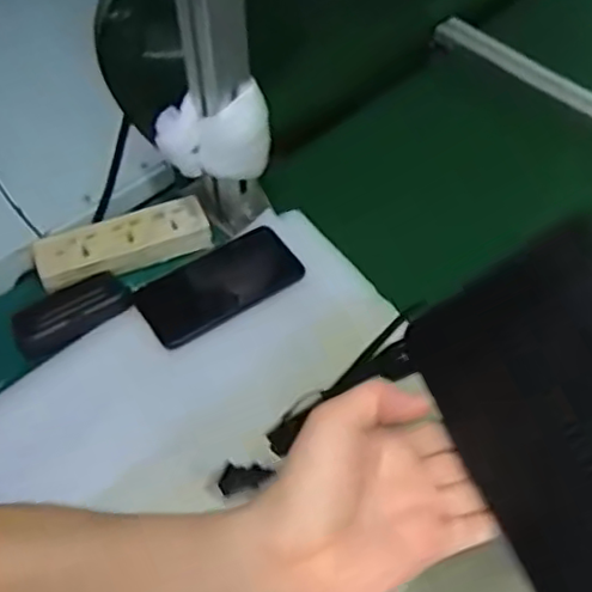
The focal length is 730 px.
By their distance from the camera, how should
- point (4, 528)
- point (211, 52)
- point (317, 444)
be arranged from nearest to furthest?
point (317, 444), point (4, 528), point (211, 52)

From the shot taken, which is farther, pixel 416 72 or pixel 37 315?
pixel 416 72

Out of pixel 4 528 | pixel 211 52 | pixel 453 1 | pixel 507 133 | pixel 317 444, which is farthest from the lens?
pixel 453 1

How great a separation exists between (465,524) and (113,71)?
2.798 ft

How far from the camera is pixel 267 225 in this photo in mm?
754

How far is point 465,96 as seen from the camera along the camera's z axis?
3.067 ft

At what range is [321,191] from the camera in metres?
1.003

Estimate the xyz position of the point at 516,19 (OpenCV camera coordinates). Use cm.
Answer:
(32.8, -41.2, 108.0)

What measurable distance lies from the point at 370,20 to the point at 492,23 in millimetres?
184

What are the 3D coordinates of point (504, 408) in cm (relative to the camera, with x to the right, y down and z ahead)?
(12.7, 6.9, 44.1)

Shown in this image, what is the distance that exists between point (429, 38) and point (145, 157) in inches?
17.89

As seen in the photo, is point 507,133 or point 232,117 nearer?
point 232,117

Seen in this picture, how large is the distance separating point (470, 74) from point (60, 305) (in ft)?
1.899

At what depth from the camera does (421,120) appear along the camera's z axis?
95.5cm

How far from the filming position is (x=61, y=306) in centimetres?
69.7

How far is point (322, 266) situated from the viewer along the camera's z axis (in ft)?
2.368

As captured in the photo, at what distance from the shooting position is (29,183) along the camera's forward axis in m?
1.077

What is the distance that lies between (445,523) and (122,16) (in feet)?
2.950

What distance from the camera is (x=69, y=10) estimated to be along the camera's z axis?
1038 mm

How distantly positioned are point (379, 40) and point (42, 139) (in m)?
0.503

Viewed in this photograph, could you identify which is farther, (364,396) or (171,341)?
(171,341)

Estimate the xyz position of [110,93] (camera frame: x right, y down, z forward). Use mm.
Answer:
(-267, -291, 1062)

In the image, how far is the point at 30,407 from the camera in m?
0.664
